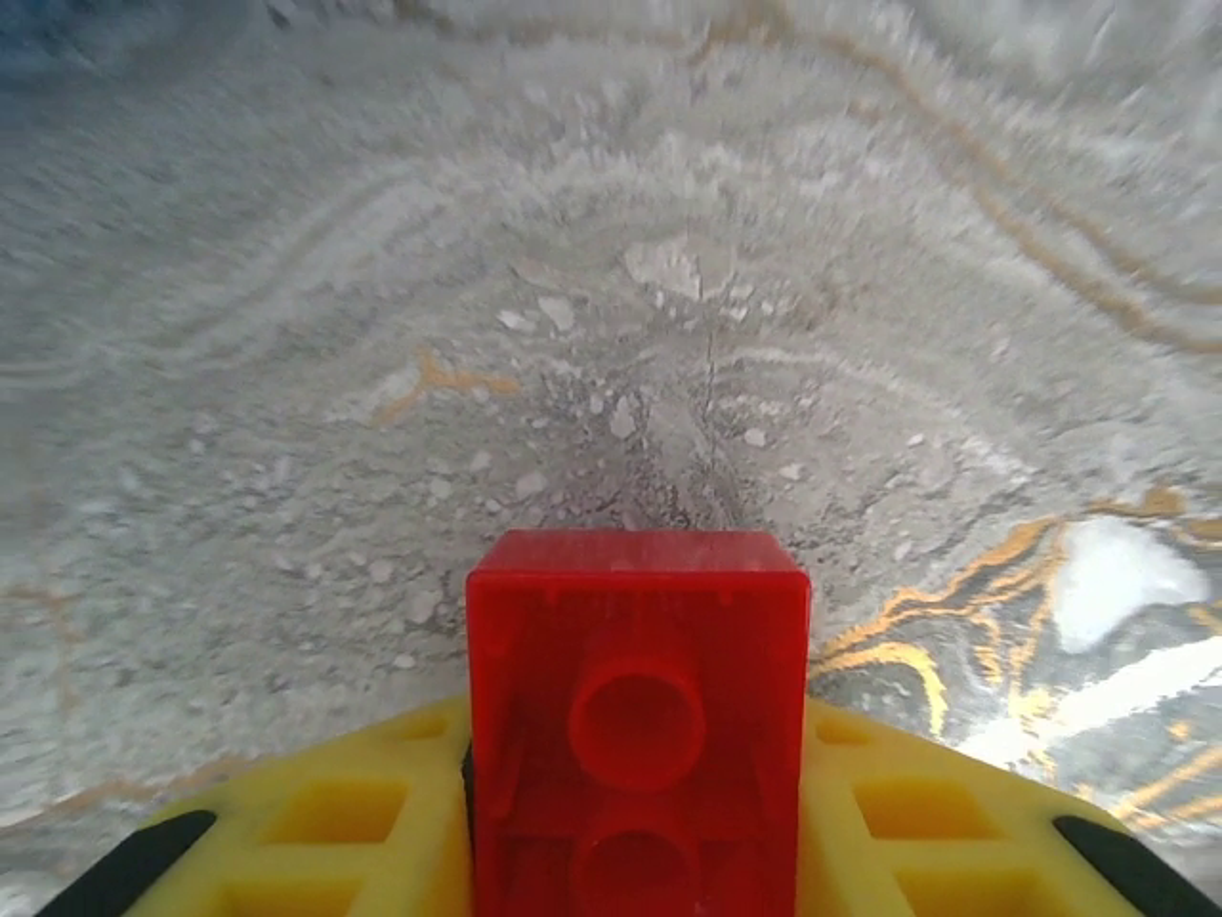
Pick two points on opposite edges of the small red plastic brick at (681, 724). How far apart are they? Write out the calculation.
True size ≈ 3.2 cm
Opposite edges: (474, 724), (800, 724)
Size in pixels = 800 - 474 = 326 px
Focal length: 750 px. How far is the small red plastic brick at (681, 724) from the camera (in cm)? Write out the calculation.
Distance = focal length * true size / size in pixels = 750 * 3.2 / 326 = 7.4 cm
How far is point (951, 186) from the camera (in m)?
0.100
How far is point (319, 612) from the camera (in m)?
0.106
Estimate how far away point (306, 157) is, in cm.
10.1
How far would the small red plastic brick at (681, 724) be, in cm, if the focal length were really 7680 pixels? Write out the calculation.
Distance = focal length * true size / size in pixels = 7680 * 3.2 / 326 = 75.4 cm
